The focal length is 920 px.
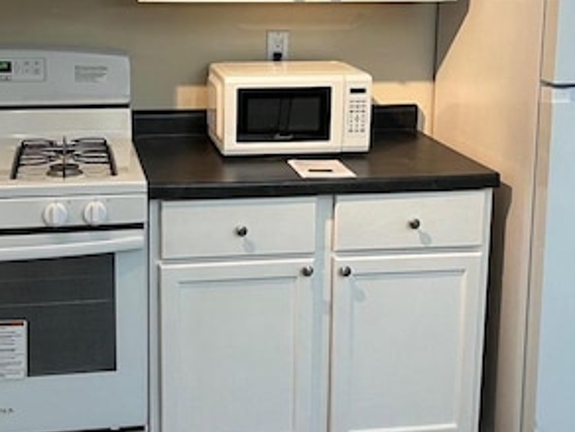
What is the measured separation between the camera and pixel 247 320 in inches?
96.2

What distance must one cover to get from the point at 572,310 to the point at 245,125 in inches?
38.5

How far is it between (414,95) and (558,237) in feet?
2.69

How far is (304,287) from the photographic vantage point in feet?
8.04

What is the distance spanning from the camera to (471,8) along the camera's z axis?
266 centimetres

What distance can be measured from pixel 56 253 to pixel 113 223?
152 mm

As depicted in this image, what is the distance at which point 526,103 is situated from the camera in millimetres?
2354

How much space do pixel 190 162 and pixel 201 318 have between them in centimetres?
42

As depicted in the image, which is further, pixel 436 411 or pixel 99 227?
pixel 436 411

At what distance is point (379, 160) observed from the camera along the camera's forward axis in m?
2.60

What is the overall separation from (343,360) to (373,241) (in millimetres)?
334

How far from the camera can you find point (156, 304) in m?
2.38

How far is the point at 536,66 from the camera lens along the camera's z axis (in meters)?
2.29

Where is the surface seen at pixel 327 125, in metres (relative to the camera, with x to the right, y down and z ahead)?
(0.11, -0.26, 2.59)

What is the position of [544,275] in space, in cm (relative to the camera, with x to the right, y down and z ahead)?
(64, 14, 238)

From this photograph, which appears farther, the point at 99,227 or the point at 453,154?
the point at 453,154

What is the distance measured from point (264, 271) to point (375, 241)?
0.30 meters

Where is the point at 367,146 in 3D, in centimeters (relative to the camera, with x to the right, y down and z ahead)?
(23, -20, 263)

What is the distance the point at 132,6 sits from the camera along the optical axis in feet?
8.90

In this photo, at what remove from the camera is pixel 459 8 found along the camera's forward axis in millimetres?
2748
